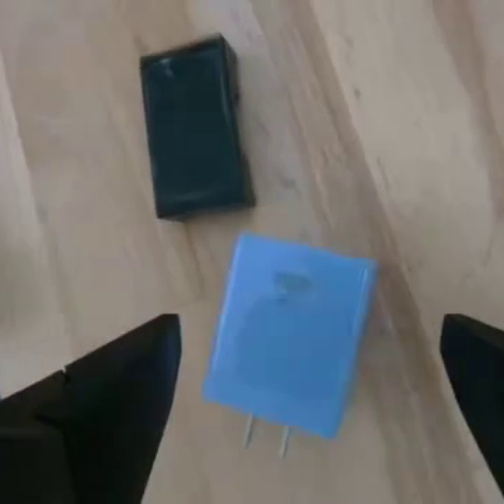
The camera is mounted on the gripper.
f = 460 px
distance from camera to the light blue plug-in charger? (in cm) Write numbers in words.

Thirteen centimetres

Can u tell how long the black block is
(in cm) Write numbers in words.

Six centimetres

